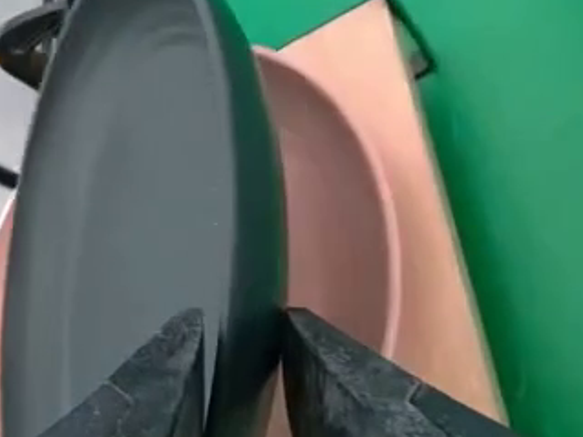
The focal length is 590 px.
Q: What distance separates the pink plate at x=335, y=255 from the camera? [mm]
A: 186
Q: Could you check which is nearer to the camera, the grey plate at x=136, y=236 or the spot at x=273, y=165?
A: spot at x=273, y=165
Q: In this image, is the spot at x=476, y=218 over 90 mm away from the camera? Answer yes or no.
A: Yes
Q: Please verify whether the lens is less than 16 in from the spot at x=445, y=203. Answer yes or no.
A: Yes
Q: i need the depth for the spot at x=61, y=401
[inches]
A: 7.7
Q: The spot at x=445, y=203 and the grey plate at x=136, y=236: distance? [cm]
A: 9.3
